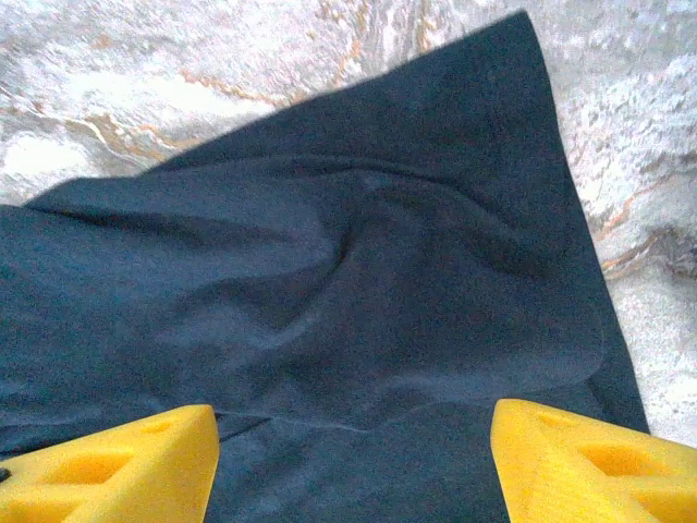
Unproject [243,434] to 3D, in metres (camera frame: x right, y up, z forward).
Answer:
(-0.051, -0.082, 0.202)

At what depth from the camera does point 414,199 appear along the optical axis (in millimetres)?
171

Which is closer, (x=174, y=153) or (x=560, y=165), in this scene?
(x=560, y=165)

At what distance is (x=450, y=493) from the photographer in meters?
0.186

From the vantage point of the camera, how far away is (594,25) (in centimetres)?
16.2

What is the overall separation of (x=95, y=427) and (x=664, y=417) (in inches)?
10.16

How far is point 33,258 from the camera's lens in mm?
193

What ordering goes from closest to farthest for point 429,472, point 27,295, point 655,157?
point 655,157 → point 429,472 → point 27,295

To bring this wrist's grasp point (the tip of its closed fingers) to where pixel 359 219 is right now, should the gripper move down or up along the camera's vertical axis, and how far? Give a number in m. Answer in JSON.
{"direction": "up", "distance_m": 0.052}

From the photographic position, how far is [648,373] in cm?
16.9

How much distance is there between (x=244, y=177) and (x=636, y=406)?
18.2 cm

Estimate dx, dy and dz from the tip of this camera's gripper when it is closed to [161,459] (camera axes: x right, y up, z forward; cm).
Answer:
(-3.2, 0.3, -2.4)

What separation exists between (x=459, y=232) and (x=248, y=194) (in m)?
0.085

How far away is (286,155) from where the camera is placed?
17.1 cm

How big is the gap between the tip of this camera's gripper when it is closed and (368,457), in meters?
0.112

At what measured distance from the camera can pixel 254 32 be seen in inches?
7.42

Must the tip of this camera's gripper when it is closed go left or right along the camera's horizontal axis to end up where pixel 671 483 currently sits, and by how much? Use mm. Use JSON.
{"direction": "right", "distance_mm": 43}

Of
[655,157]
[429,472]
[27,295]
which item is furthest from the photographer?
[27,295]

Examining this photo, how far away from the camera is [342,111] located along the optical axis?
0.584 feet

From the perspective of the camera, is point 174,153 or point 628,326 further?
point 174,153

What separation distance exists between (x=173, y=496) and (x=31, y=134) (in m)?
0.222

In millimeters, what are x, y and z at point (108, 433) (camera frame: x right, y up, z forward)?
(-44, -31, 77)

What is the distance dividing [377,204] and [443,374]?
0.070m

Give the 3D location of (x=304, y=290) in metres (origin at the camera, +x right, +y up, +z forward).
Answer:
(-0.019, -0.012, 0.182)

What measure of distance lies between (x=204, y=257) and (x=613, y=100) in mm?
175

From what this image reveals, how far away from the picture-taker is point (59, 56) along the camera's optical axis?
0.209 metres

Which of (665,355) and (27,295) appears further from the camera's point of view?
(27,295)
